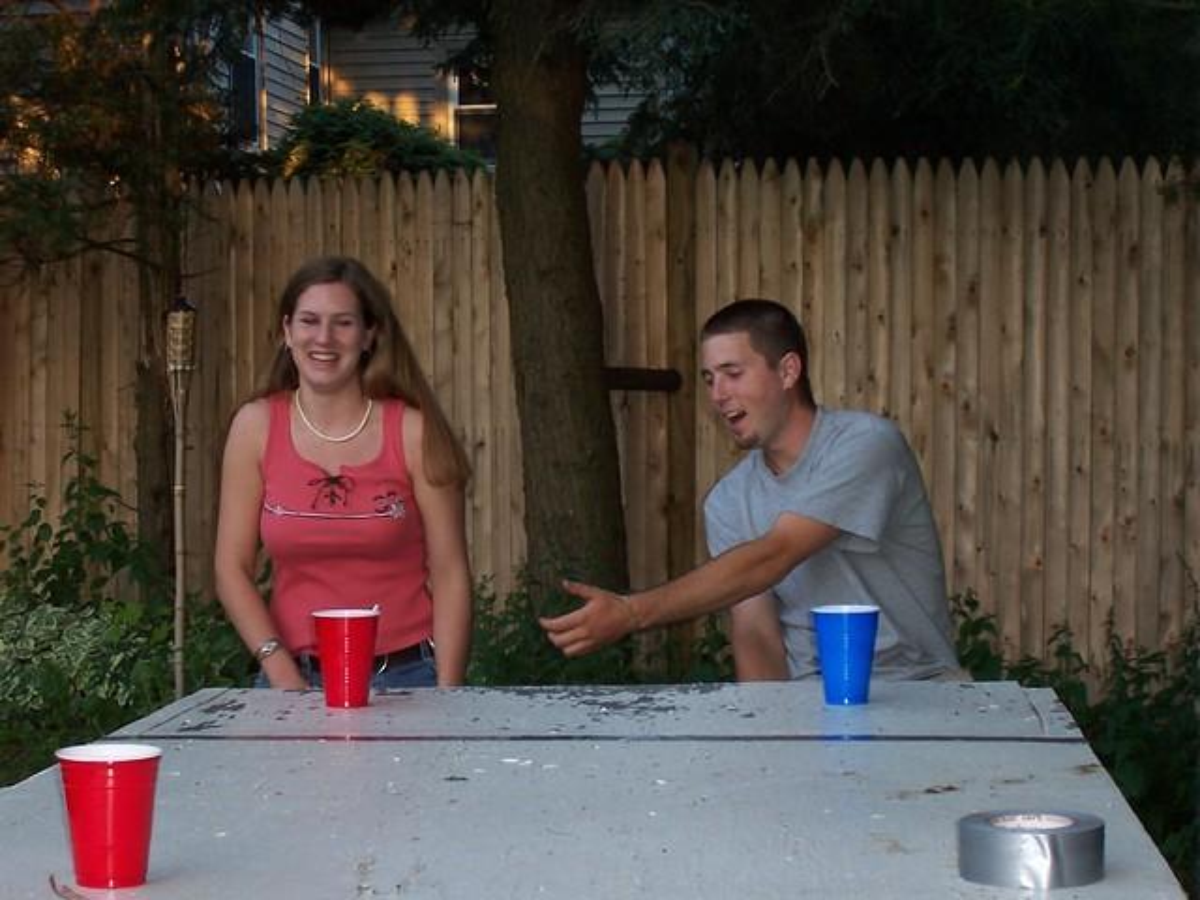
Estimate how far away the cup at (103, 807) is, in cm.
280.0
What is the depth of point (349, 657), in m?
4.153
